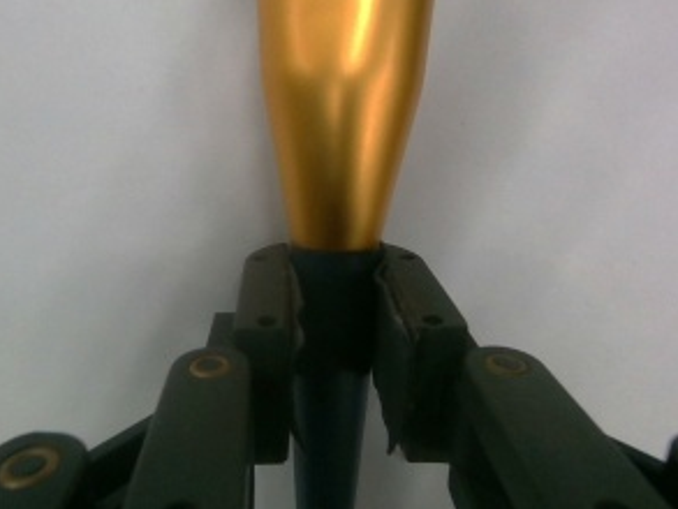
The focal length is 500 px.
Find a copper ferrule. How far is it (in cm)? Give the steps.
Location: (341, 24)
Edges: (269, 113), (413, 113)
Size in pixels = 413 − 269 = 144 px
Real size ≈ 2.2 cm
Depth = focal length × real size / size in pixels = 500 × 2.2 / 144 = 7.6 cm
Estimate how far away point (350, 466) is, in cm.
9.1
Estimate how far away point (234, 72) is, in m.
0.10
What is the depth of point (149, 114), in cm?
10.1
